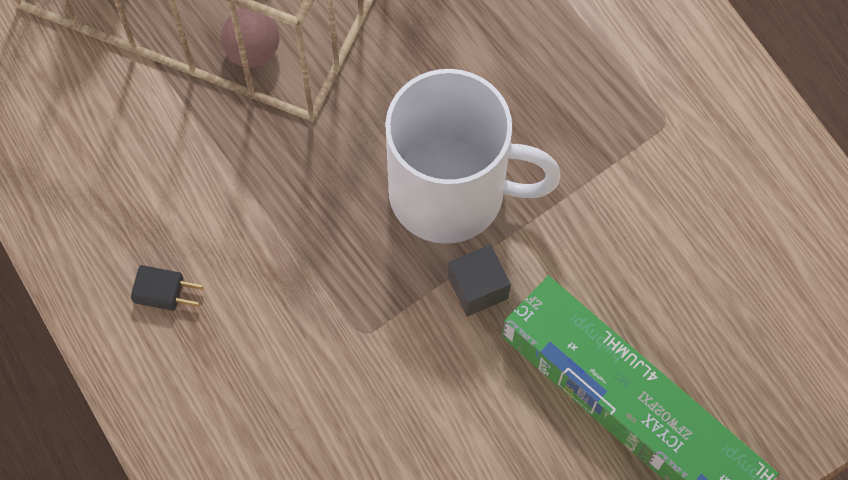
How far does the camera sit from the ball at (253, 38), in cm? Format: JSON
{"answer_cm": 110.6}
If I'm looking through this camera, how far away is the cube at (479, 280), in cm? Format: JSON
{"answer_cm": 105.0}
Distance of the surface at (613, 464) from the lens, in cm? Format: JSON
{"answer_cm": 103.9}
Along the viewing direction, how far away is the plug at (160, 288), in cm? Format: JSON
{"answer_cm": 106.6}
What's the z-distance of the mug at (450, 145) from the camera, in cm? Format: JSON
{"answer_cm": 111.6}
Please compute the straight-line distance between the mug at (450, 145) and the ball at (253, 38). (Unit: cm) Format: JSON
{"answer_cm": 16.1}
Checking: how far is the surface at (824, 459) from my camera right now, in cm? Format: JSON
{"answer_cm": 104.1}
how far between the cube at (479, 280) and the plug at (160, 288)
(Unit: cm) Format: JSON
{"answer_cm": 22.0}
